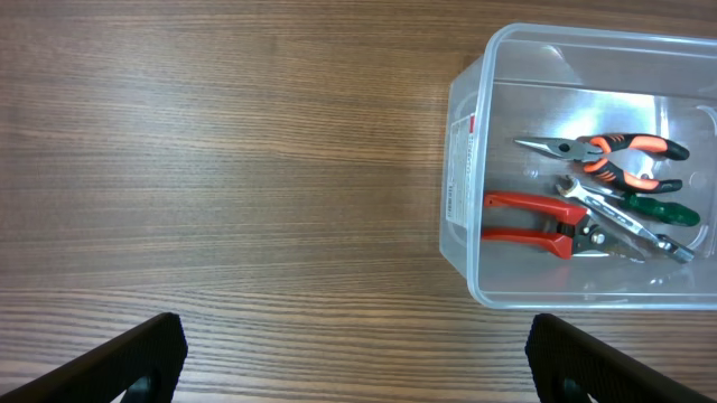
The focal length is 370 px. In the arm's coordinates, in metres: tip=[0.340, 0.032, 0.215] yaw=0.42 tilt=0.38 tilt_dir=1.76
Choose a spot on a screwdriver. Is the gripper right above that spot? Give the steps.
Screwdriver: pixel (670, 212)
Where the gripper would land: (335, 216)
Error right in the image ≈ 0.318 m
Error up in the image ≈ 0.007 m
Image right, in the arm's axes = (cos(yaw), sin(yaw)) = (cos(0.42), sin(0.42)) = (0.913, 0.408)
Image up, in the arm's axes = (-sin(yaw), cos(yaw)) = (-0.408, 0.913)
Move = error right · image right + error up · image up = 0.318 · (0.913, 0.408) + 0.007 · (-0.408, 0.913) = (0.287, 0.136) m
New position = tip + move = (0.340, 0.032) + (0.287, 0.136) = (0.627, 0.168) m
Length of the move = √(0.287² + 0.136²) = 0.318 m
Lined up (within 0.02 m)? 0.318 ≥ 0.02, so no
